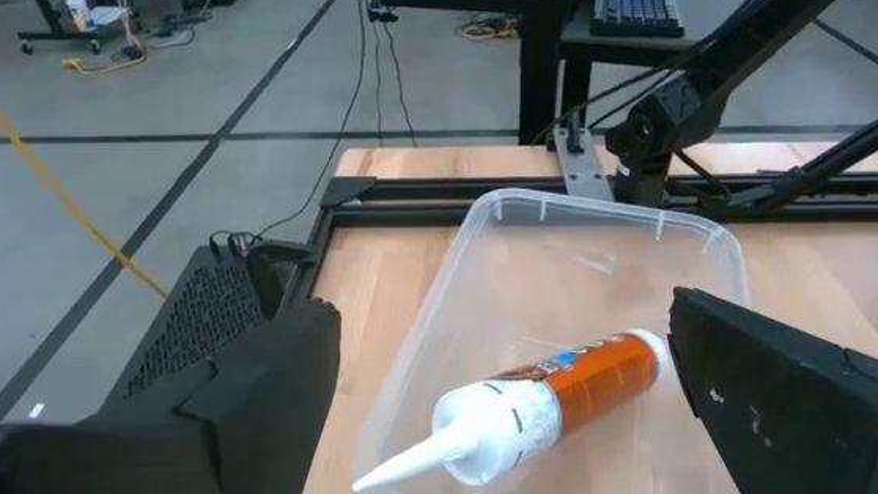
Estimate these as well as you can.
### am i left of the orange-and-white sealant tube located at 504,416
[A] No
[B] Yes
B

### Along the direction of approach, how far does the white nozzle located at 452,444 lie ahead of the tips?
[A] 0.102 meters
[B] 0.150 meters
A

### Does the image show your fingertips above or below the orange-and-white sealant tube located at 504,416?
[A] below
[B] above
B

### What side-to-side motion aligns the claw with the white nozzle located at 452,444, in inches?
Left: 0.4 inches.

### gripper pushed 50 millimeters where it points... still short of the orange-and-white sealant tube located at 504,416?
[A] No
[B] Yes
B

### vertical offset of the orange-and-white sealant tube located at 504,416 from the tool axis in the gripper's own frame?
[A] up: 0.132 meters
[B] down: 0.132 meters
B

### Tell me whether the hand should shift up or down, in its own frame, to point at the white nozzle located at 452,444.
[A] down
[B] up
A

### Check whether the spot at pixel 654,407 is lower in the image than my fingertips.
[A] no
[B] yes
B

